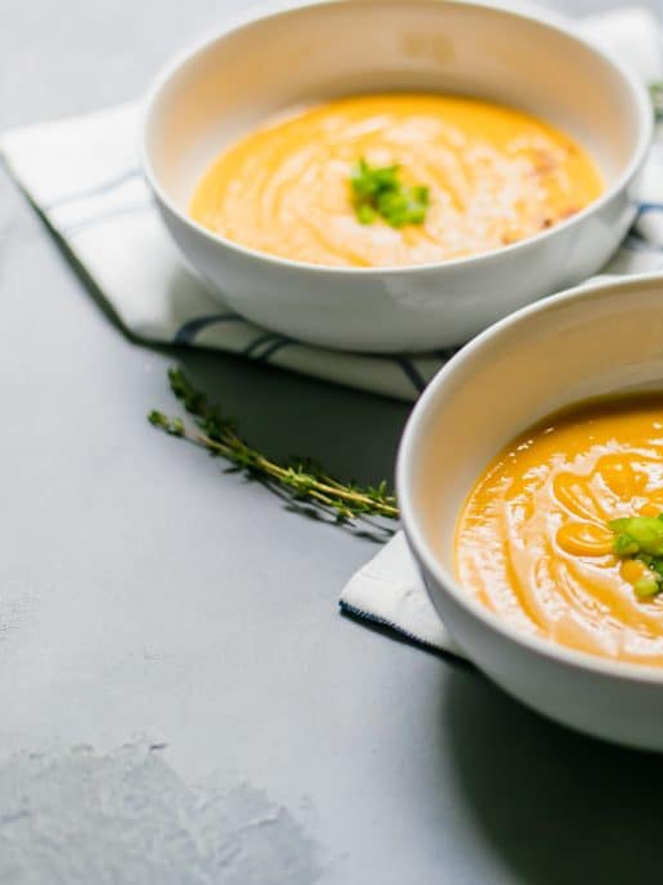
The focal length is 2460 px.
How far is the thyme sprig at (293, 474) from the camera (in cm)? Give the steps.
Endpoints: (168, 387), (397, 513)
True span ≈ 7.6 cm
Span in the image = √((397 − 168)² + (513 − 387)²) = 261 px
Distance from the camera = focal length × true span ÷ span in the image = 2460 × 7.6 ÷ 261 = 71.6 cm
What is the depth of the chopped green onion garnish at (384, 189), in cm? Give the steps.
Endpoints: (349, 193), (430, 193)
True span ≈ 2.6 cm
Span in the image = 430 − 349 = 81 px
Distance from the camera = focal length × true span ÷ span in the image = 2460 × 2.6 ÷ 81 = 79.0 cm
